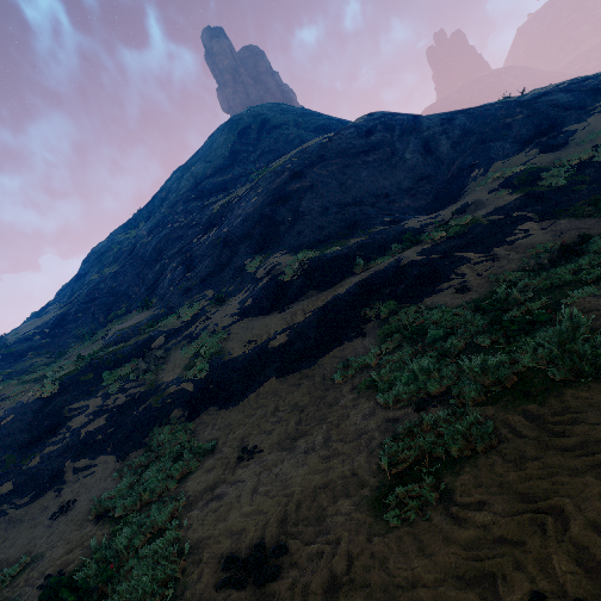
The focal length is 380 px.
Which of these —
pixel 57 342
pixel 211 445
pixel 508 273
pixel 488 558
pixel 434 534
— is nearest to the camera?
pixel 488 558

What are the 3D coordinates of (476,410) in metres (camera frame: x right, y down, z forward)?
(2.06, 1.31, 4.47)

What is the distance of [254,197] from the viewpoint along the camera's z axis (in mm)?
22601

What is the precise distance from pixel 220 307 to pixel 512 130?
18.1m

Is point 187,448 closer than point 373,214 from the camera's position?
Yes

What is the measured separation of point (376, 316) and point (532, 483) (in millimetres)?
7906

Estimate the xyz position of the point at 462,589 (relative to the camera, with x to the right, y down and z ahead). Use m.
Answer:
(1.17, 2.10, 2.67)

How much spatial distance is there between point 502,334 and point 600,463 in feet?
12.6

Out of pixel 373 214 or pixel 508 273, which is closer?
pixel 508 273

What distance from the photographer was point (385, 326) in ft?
33.3

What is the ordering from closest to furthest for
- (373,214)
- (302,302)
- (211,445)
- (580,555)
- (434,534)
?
1. (580,555)
2. (434,534)
3. (211,445)
4. (302,302)
5. (373,214)

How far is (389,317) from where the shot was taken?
10654 mm

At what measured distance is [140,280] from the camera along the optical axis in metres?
26.2

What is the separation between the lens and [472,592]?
261 centimetres

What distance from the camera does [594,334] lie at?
5.24 metres

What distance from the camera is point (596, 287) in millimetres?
7003

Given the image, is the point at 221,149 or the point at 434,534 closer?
the point at 434,534

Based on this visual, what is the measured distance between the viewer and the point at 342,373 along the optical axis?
29.3ft

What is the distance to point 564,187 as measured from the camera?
14.0m

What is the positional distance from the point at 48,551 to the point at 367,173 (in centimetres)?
2103

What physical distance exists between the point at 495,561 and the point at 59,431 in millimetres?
13999

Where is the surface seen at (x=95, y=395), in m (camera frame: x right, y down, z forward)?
(-7.53, 3.49, 13.58)

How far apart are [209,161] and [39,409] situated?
1137 inches
